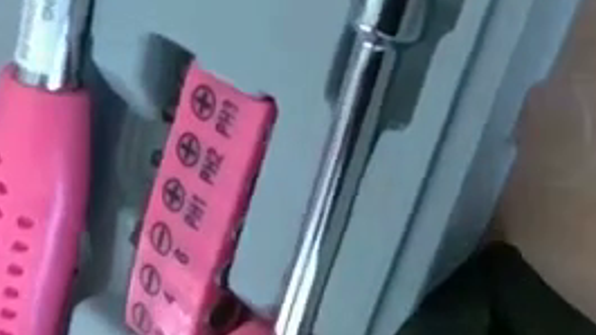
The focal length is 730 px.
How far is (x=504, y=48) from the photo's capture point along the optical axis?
8.5cm

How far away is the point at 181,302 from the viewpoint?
0.387 feet

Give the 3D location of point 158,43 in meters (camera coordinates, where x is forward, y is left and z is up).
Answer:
(0.119, 0.021, 0.019)

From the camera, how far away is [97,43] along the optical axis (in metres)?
0.12

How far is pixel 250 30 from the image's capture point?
0.343 ft

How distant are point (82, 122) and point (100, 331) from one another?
0.04 m

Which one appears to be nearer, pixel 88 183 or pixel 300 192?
pixel 300 192

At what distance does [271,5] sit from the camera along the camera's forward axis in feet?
0.34

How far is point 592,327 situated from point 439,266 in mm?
25

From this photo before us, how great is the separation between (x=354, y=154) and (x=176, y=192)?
33mm

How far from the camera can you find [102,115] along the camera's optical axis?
0.13 meters

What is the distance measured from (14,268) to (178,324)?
37 millimetres

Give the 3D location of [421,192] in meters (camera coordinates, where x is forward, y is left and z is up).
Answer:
(0.093, -0.016, -0.003)

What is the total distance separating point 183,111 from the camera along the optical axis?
11.4 cm

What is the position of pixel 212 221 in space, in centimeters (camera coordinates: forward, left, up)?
(11.2, 1.2, -0.8)

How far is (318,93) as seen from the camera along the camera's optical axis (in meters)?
0.10

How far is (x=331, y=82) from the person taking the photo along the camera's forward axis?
0.10 metres

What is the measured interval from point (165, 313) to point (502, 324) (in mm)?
59

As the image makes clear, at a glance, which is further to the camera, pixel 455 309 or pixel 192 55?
pixel 192 55
